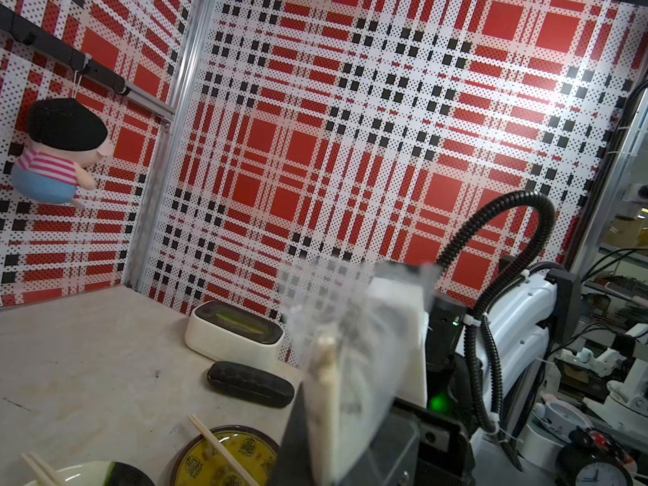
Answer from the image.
### In order to align with the yellow plate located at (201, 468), should the arm translate left or right?
left

### How far forward of the tool tip is the yellow plate, along the tool axis (m)? A rough figure will do. Number only.
0.12

### What vertical correction in the tool frame aligns the tool tip with the yellow plate (m)? A rough figure will do.
0.31 down

